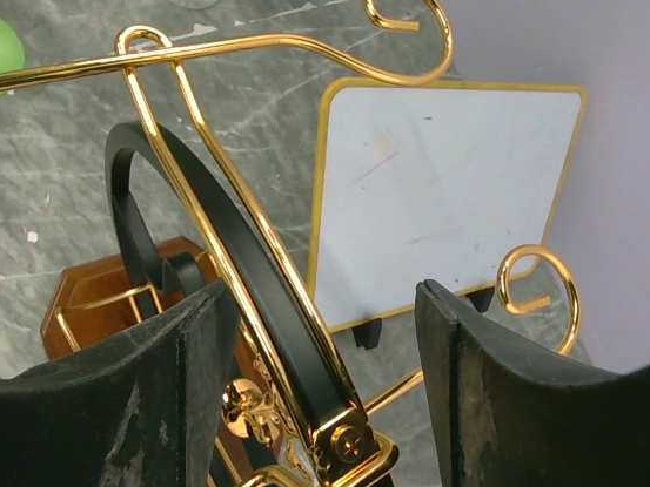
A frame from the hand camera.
What's the distance from my viewpoint to the point at (x=433, y=468)? 461 mm.
Compute the depth of the point at (x=476, y=298) in camera coordinates. 486 mm.
What is the true 3D distance from the point at (x=501, y=337) to the point at (x=362, y=317)? 326 mm.
